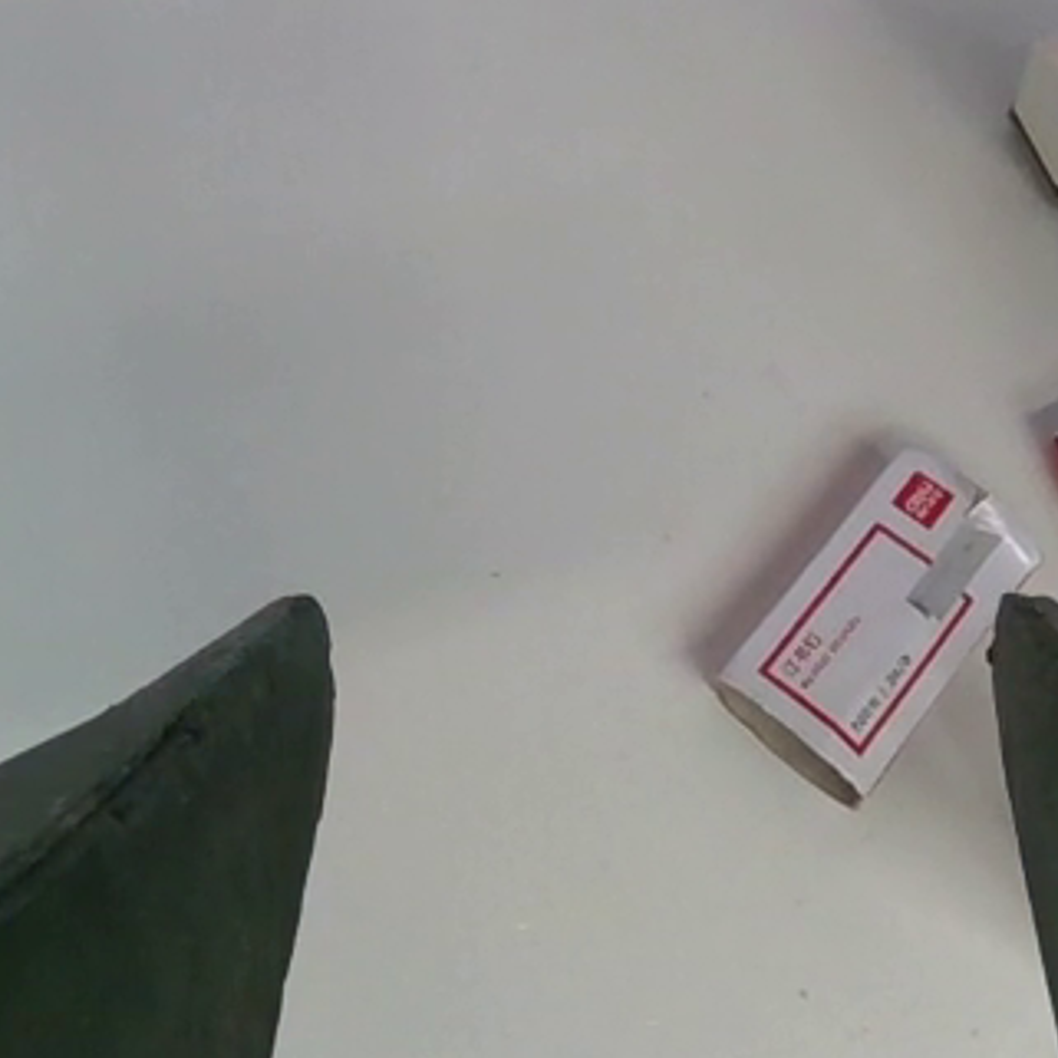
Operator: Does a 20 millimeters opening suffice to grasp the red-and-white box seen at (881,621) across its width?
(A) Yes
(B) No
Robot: B
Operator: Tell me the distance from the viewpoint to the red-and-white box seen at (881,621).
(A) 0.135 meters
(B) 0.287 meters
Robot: B
